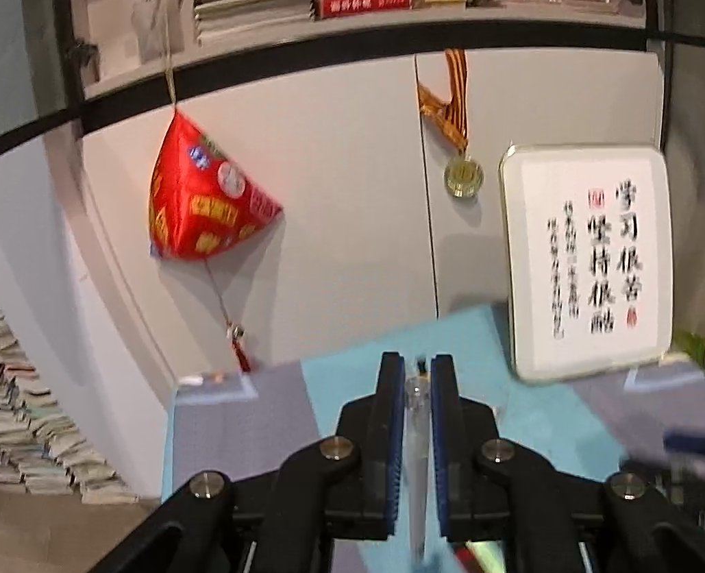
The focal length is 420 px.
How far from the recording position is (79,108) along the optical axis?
48.5 centimetres

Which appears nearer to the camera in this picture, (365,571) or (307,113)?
(365,571)

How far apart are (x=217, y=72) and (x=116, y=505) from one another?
106.6cm

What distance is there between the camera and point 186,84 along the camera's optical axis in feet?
1.70

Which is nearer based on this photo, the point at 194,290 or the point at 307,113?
the point at 307,113

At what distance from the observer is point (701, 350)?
21.75 inches

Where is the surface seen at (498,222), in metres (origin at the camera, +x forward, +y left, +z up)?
(0.704, -0.256, 0.113)

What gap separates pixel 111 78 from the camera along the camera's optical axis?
19.22 inches

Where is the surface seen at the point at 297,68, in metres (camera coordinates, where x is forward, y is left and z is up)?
(0.535, 0.088, 0.303)

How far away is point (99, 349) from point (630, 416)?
75.1 cm

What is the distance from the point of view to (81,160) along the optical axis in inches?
20.35

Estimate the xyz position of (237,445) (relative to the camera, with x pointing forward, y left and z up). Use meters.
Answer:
(0.407, 0.124, -0.165)

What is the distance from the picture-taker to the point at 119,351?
621mm

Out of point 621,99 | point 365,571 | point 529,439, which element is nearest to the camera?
point 365,571

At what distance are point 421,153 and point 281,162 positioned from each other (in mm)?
214

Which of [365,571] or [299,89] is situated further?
[299,89]

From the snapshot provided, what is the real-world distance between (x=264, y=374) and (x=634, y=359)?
428mm

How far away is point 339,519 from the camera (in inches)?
2.60

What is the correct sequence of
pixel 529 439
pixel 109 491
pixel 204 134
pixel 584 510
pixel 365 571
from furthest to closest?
pixel 109 491
pixel 204 134
pixel 529 439
pixel 365 571
pixel 584 510

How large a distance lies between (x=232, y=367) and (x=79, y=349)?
0.956 feet

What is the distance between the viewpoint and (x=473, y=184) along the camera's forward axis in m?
0.64

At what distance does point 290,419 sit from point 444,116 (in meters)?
0.47

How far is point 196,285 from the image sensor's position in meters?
0.66
